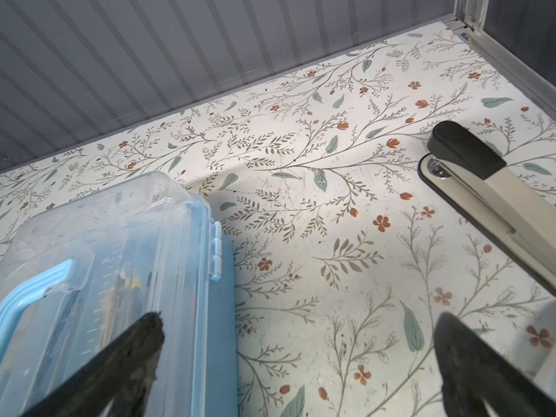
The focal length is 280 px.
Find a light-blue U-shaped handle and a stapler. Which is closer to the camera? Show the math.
Light-blue U-shaped handle: at (41, 282), depth ~ 19.5 cm
Stapler: at (464, 171), depth ~ 24.1 cm
Comparison: 19.5 < 24.1
Closer: light-blue U-shaped handle
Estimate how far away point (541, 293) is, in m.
0.211
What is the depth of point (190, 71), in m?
0.531
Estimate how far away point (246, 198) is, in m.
0.352
